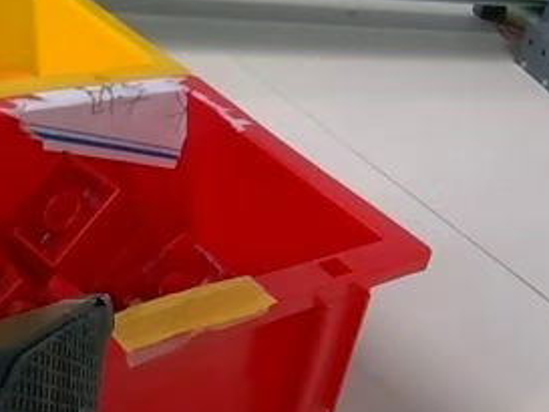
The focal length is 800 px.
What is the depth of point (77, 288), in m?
0.244
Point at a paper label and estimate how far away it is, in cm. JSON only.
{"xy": [101, 121], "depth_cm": 25.1}
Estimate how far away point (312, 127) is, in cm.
46.4
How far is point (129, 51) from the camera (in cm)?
30.0
